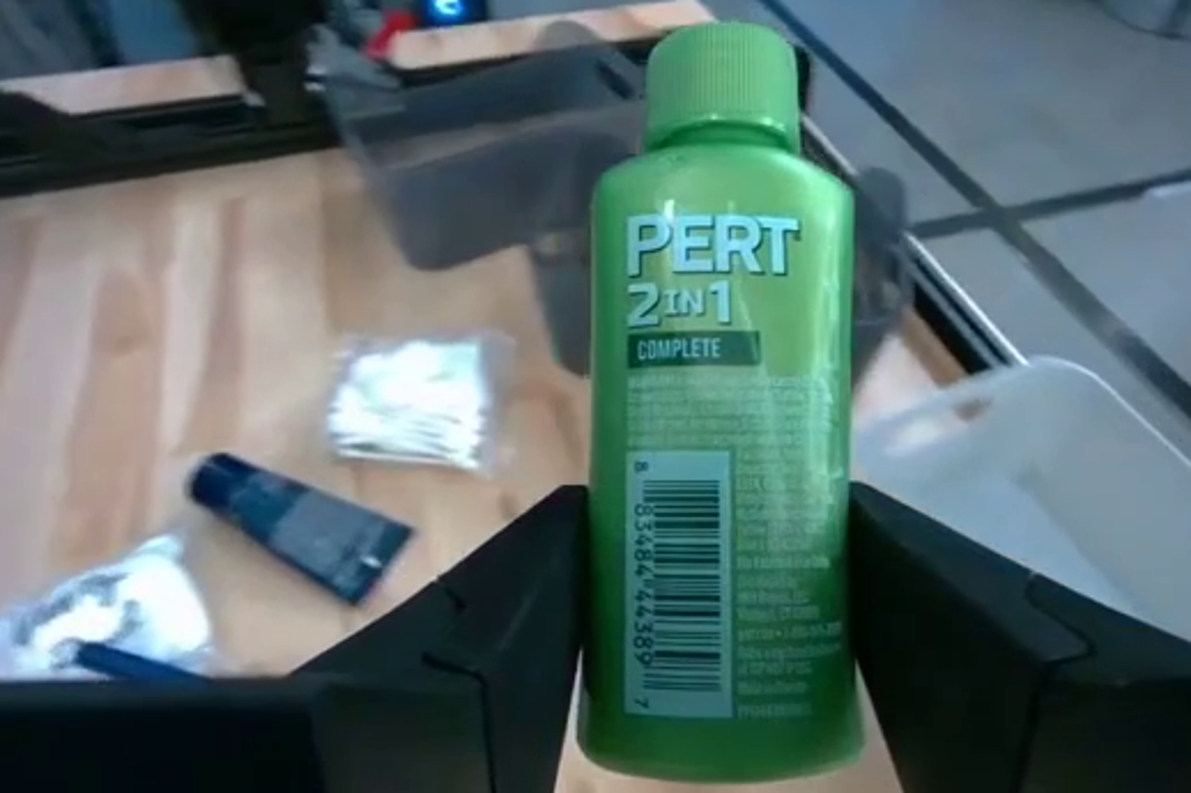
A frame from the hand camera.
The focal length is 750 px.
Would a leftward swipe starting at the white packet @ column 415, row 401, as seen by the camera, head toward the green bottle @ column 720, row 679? No
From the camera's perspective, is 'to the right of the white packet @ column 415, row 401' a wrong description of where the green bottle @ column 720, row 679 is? No
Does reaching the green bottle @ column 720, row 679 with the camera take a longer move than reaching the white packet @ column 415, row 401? No
